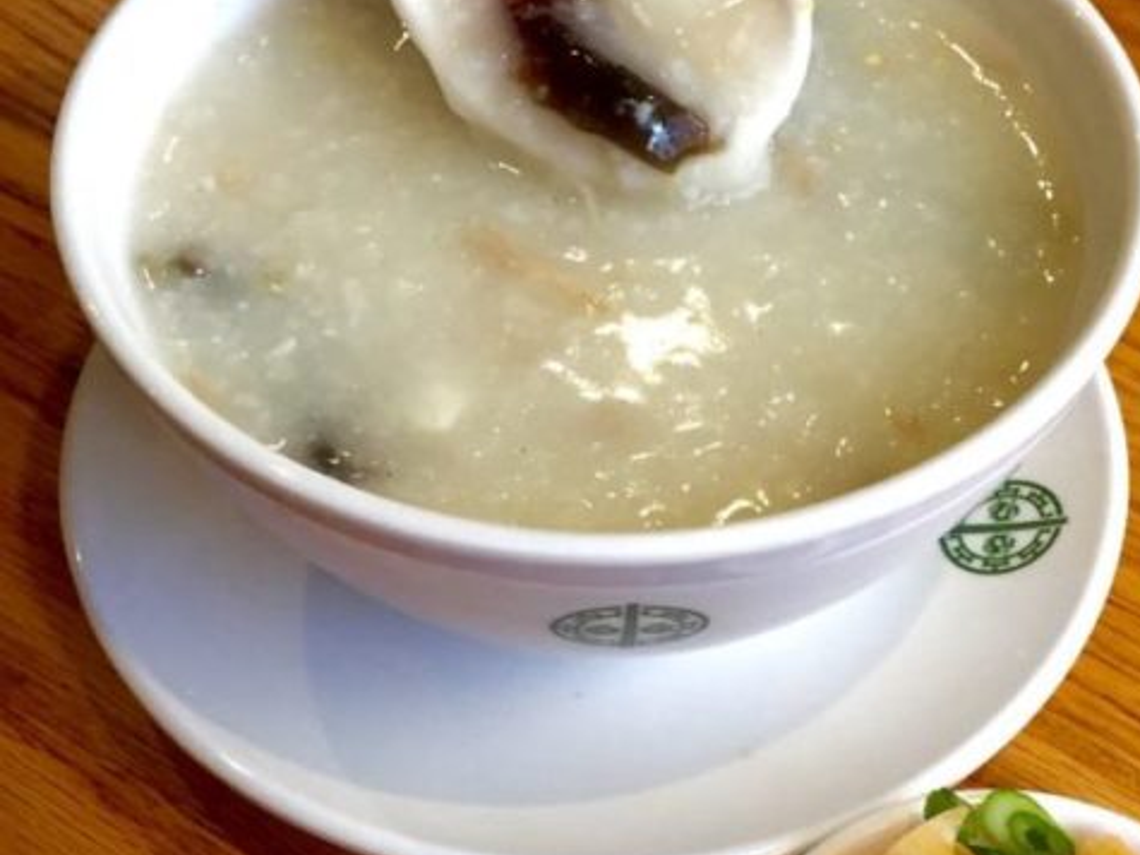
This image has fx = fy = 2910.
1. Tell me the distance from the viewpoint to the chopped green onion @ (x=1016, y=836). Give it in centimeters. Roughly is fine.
40 centimeters
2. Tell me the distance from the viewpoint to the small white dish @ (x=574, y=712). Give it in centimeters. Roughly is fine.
42 centimeters
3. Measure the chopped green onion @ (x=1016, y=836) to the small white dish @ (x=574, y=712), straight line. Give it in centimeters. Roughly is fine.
7 centimeters
